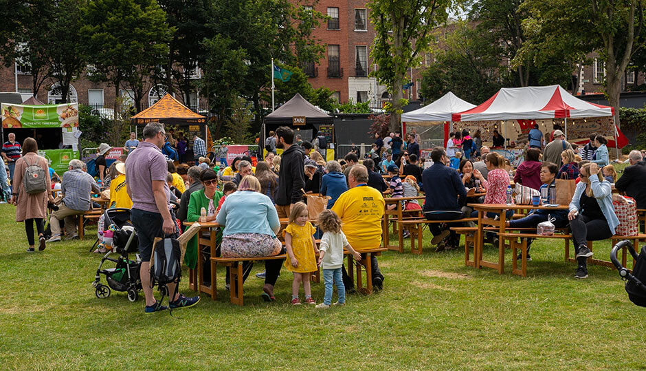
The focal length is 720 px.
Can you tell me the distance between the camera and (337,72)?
53000 mm

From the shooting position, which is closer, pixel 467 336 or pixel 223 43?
pixel 467 336

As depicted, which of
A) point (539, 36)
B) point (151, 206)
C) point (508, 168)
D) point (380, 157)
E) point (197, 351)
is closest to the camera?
point (197, 351)

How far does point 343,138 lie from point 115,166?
28784mm

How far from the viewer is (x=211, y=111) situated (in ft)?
128

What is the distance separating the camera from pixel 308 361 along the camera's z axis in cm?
543

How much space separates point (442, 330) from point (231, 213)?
247 centimetres

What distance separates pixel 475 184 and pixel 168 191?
537cm

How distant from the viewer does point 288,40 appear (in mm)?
41531

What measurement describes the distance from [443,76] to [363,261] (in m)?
42.5

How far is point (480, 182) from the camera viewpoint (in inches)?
466

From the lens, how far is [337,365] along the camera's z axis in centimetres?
532

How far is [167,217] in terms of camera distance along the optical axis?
6.71 meters

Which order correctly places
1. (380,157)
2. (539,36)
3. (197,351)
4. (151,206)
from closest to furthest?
(197,351)
(151,206)
(380,157)
(539,36)

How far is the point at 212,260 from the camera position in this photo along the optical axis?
7461 millimetres

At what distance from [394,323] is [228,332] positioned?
150cm

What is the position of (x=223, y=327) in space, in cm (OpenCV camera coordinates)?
(-91, 129, 650)

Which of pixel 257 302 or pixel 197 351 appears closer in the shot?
pixel 197 351

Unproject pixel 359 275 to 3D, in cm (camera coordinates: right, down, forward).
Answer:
(41, 99, 789)

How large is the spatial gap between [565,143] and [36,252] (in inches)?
414

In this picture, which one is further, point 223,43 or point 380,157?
point 223,43

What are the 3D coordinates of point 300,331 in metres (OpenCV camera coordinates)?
(-0.20, 1.28, 6.30)

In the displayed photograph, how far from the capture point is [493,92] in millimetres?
48188
